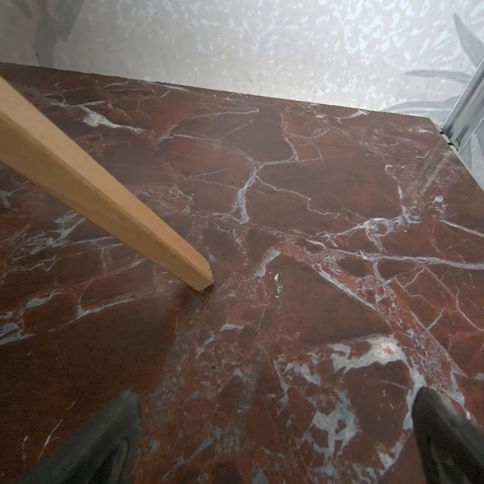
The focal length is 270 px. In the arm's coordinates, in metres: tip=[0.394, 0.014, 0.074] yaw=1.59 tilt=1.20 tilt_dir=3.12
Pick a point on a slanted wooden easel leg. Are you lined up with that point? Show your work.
Slanted wooden easel leg: at (63, 167)
Going straight down, the gripper lands at: (260, 435)
Gap right in the picture ~ -0.082 m
Gap up in the picture ~ 0.057 m
Picture right, in the arm's axes = (cos(yaw), sin(yaw)) = (cos(1.59), sin(1.59)) = (-0.019, 1.000)
Picture up, in the arm's axes = (-sin(yaw), cos(yaw)) = (-1.000, -0.019)
Move = gap right * picture right + gap up * picture up = -0.082 * (-0.019, 1.000) + 0.057 * (-1.000, -0.019) = (-0.055, -0.083) m
New position = tip + move = (0.394, 0.014) + (-0.055, -0.083) = (0.339, -0.069) m
Distance to move = sqrt((-0.055)**2 + (-0.083)**2) = 0.100 m
Lined up (within 0.02 m)? 0.100 >= 0.02, so no
